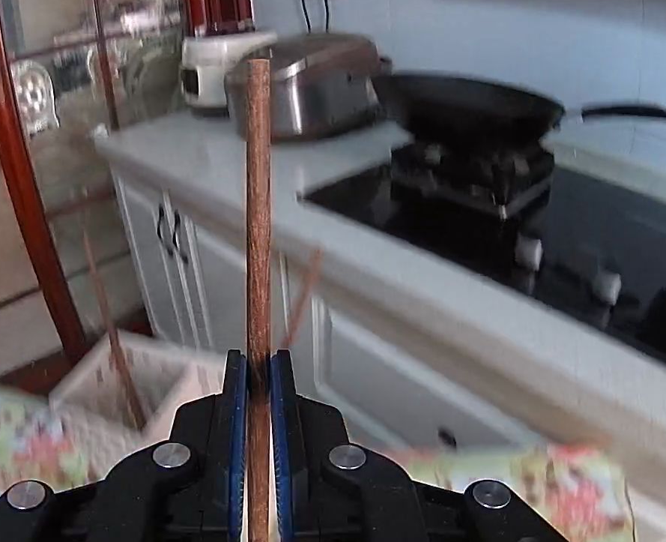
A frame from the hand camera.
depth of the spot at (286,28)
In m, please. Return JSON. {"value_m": 1.239}
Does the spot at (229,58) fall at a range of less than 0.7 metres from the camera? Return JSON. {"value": false}
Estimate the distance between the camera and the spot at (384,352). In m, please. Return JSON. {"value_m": 0.597}
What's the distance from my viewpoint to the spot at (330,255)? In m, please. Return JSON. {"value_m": 0.552}
